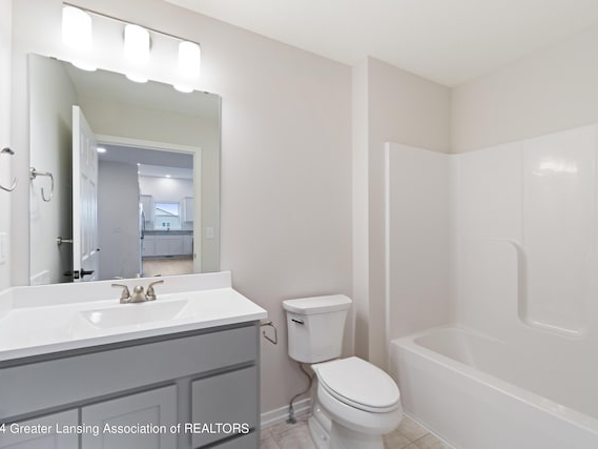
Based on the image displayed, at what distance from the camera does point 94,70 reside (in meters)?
1.50

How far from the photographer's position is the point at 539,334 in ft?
6.33

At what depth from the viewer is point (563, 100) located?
191 centimetres

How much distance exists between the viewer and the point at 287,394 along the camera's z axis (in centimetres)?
199

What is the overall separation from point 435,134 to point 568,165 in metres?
0.96

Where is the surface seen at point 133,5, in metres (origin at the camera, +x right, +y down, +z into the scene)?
(-0.83, -1.11, 1.58)

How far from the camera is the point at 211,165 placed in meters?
1.77

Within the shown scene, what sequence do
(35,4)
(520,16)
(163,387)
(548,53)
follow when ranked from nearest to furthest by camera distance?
(163,387)
(35,4)
(520,16)
(548,53)

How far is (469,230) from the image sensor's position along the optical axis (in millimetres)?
2390

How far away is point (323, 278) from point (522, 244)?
56.0 inches

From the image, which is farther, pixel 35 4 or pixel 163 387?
pixel 35 4

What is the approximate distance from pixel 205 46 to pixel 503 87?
7.03ft

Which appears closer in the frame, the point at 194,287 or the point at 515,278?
the point at 194,287

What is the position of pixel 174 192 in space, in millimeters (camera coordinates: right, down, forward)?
(-677, -173, 1705)

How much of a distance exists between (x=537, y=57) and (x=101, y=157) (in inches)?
110

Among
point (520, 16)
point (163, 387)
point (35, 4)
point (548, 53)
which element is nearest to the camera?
point (163, 387)

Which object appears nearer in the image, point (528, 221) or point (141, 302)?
point (141, 302)

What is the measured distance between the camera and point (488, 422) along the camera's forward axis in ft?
4.99

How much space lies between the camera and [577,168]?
178cm

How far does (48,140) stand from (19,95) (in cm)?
20

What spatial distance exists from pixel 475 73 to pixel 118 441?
305 cm

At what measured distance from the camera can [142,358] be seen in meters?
1.06

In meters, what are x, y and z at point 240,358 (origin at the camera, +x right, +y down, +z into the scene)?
(-0.23, 0.53, 1.22)
